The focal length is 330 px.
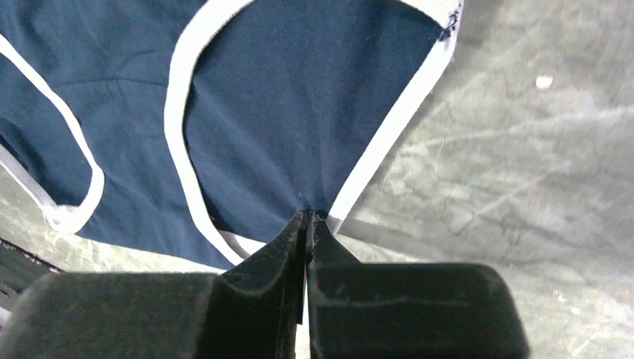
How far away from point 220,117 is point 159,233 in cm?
9.6

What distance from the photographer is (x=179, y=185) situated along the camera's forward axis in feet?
0.55

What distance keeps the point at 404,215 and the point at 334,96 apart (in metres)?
0.06

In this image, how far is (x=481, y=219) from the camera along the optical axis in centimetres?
12.5

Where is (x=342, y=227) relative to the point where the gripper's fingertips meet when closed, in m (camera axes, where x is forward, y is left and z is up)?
(0.001, -0.015, -0.004)

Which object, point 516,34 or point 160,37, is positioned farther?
point 160,37

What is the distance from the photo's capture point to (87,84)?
154 millimetres

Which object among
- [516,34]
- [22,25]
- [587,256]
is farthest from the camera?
[22,25]

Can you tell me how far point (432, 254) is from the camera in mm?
141

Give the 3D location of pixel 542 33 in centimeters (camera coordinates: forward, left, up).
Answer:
(9.3, -6.3, 4.2)

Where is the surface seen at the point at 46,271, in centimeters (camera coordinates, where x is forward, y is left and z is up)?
(28.2, 24.3, -8.2)

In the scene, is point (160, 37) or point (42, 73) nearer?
point (160, 37)

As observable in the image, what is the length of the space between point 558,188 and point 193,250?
0.593ft

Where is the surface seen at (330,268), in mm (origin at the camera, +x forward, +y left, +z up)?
(35, -1, -10)

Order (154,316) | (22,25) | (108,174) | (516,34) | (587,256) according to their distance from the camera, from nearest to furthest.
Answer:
(154,316) < (516,34) < (587,256) < (22,25) < (108,174)

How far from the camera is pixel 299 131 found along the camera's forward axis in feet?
0.43

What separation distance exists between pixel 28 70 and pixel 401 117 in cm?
18.2

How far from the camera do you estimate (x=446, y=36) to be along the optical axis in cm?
10.0

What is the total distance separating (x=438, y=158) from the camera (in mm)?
120

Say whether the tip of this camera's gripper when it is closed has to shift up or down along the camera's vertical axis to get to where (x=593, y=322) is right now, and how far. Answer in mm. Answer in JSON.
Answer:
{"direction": "down", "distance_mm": 40}

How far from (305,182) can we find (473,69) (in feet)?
0.25

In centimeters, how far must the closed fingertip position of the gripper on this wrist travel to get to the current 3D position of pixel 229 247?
5.7

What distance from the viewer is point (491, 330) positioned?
31 millimetres

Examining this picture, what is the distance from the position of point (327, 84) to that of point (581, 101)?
0.263 feet

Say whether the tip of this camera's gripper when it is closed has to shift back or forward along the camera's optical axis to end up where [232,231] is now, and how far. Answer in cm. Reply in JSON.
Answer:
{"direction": "forward", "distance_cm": 2.4}

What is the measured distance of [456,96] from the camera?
108mm

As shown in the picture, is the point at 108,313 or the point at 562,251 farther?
the point at 562,251
